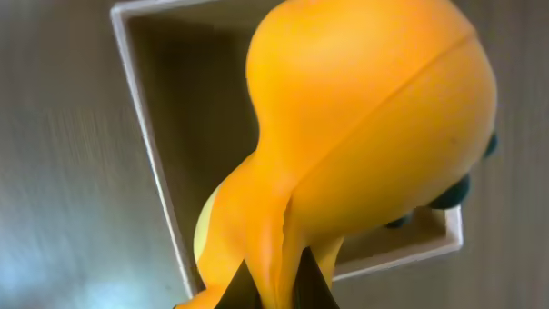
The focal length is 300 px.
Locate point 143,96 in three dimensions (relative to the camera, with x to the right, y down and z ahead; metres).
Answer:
(-0.073, -0.032, 0.162)

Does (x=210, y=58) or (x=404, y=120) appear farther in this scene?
(x=210, y=58)

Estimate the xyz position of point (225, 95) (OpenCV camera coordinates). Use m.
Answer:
(-0.044, -0.053, 0.267)

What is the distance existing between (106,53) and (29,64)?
6.3cm

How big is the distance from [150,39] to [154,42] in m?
0.014

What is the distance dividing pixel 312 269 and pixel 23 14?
0.998 feet

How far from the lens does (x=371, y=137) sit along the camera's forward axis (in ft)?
0.225

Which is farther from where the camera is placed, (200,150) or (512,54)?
(512,54)

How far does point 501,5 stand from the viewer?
29.4 centimetres

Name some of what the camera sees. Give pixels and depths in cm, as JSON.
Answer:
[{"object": "orange rubbery toy animal", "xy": [363, 127], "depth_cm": 6.8}]

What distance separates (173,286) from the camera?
0.288 meters

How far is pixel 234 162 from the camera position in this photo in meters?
0.275

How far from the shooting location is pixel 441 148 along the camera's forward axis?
0.070 metres

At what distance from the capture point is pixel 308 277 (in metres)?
0.071

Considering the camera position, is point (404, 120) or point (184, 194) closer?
point (404, 120)

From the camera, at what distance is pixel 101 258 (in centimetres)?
27.4

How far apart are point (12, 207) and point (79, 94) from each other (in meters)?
0.119

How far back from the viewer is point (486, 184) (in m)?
0.320
